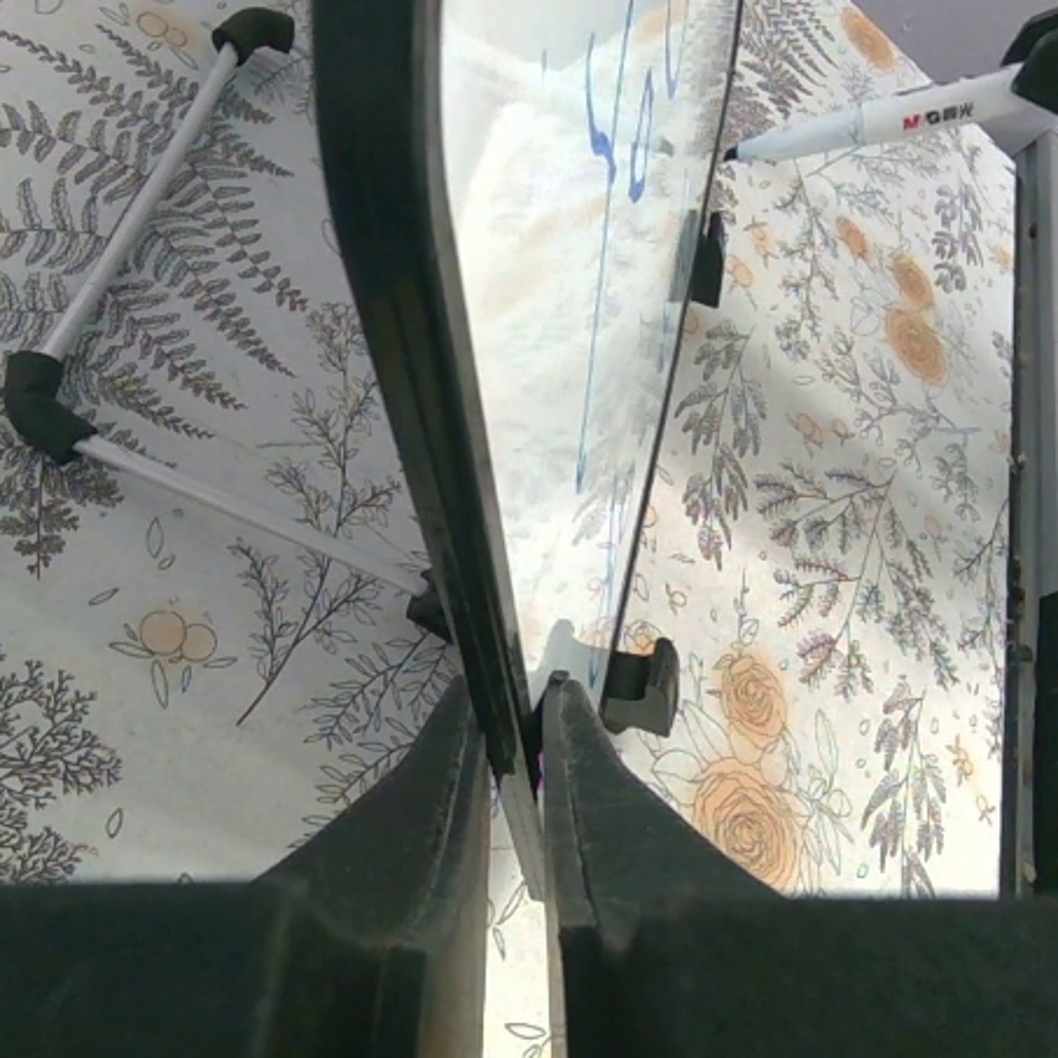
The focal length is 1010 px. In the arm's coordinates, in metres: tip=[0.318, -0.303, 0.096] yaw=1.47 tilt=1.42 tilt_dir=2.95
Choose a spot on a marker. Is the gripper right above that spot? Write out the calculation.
Marker: at (961, 103)
Where the gripper would land: (309, 835)
Offset right in the image ~ 0.088 m
Offset up in the image ~ 0.150 m
Image right, in the arm's axes = (cos(yaw), sin(yaw)) = (cos(1.47), sin(1.47)) = (0.101, 0.995)
Image up, in the arm's axes = (-sin(yaw), cos(yaw)) = (-0.995, 0.101)
Move = offset right * image right + offset up * image up = 0.088 * (0.101, 0.995) + 0.150 * (-0.995, 0.101) = (-0.140, 0.103) m
New position = tip + move = (0.318, -0.303) + (-0.140, 0.103) = (0.178, -0.200) m
Distance to move = sqrt((-0.140)**2 + 0.103**2) = 0.174 m
Lined up (within 0.02 m)? 0.174 >= 0.02, so no
